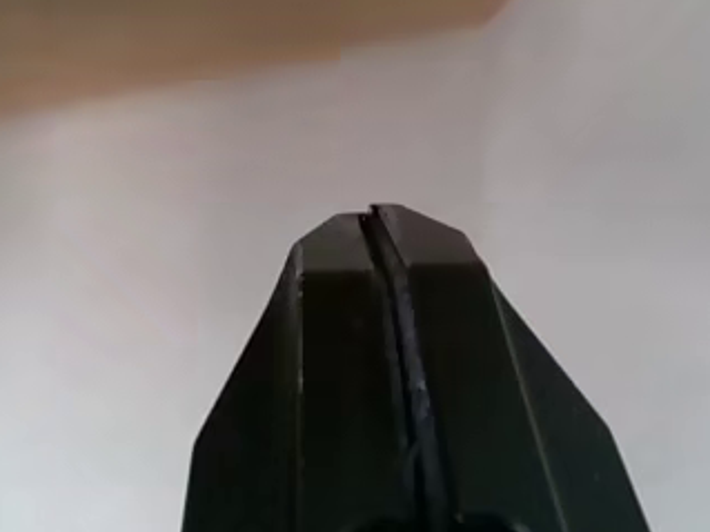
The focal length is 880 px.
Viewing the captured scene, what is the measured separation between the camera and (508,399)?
0.066m

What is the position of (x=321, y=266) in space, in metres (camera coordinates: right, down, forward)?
(-0.003, 0.000, 0.075)

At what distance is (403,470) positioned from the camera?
6.2cm

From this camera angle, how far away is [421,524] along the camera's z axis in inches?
2.44

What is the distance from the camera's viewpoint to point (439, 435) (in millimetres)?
62

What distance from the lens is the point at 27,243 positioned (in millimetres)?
134

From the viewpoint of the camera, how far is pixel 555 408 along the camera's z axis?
6.7 cm

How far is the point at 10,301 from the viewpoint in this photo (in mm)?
136

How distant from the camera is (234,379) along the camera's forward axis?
0.068 metres

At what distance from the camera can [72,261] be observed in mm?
135
